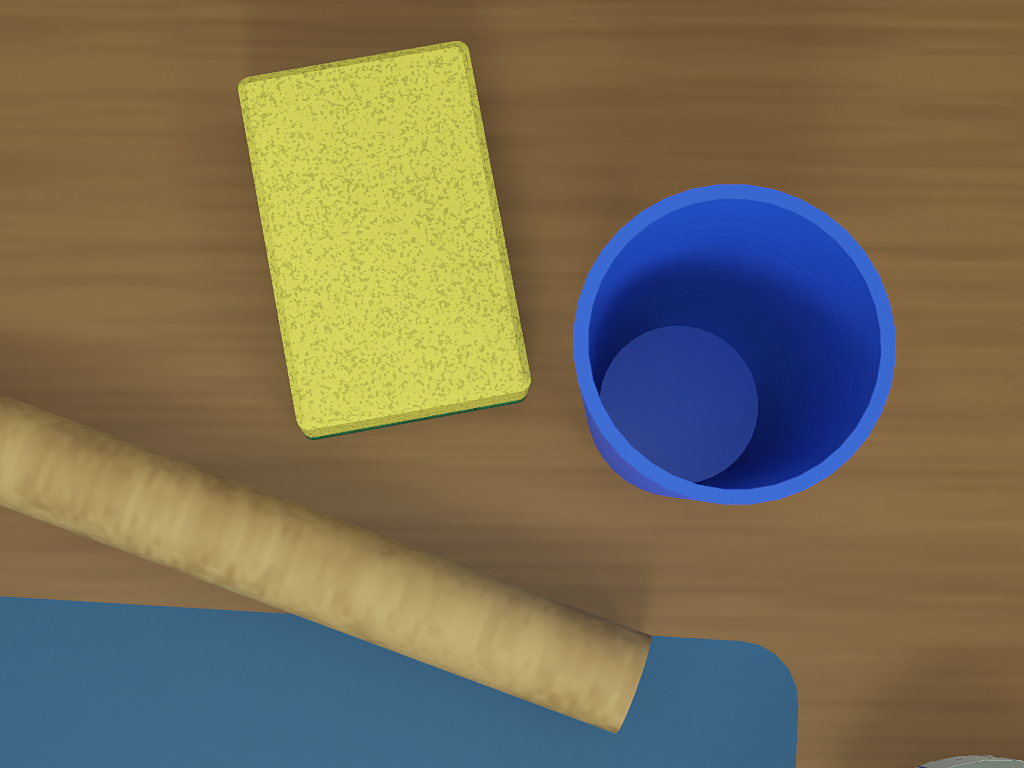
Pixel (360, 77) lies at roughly fifty-five centimetres from the camera.
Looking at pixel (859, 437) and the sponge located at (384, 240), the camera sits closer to pixel (859, 437).
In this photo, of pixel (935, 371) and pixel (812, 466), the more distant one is pixel (935, 371).
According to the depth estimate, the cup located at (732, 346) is fifty-six centimetres from the camera.
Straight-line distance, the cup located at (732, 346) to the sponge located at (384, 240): nine centimetres.
